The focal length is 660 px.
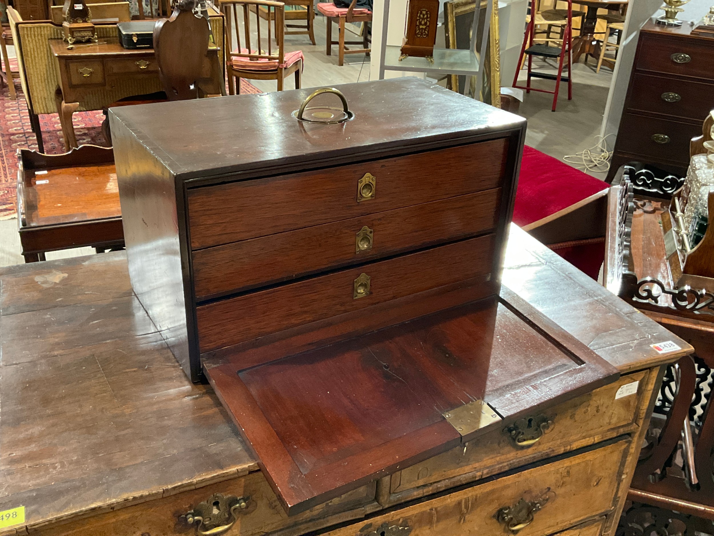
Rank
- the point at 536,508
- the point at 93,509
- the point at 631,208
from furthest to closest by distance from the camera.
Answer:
the point at 631,208 > the point at 536,508 > the point at 93,509

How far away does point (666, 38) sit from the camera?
315 cm

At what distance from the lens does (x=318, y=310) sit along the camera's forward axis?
42.1 inches

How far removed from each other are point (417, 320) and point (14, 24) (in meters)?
3.38

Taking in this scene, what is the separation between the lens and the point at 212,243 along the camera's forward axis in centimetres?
91

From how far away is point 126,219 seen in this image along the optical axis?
1.16m

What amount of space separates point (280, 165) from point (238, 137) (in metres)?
0.11

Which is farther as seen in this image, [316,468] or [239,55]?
[239,55]

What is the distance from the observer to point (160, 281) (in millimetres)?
1019

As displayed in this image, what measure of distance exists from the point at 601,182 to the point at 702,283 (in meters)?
0.97

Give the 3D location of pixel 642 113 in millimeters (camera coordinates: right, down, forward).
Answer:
(1464, -792, 3367)

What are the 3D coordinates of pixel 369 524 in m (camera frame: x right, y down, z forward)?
(0.02, 0.41, 1.04)

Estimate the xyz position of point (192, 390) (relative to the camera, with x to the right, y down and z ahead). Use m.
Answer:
(-0.25, 0.18, 0.99)

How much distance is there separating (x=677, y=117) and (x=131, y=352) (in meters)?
3.13

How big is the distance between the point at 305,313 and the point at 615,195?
1242mm

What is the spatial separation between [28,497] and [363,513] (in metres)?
0.48

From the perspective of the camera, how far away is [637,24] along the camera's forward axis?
3.97 meters

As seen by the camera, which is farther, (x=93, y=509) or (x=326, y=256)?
(x=326, y=256)

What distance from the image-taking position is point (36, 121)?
12.4 feet

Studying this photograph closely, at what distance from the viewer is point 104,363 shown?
1028mm

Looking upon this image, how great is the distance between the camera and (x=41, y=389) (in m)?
0.96

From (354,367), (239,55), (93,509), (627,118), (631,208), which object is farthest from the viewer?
(239,55)
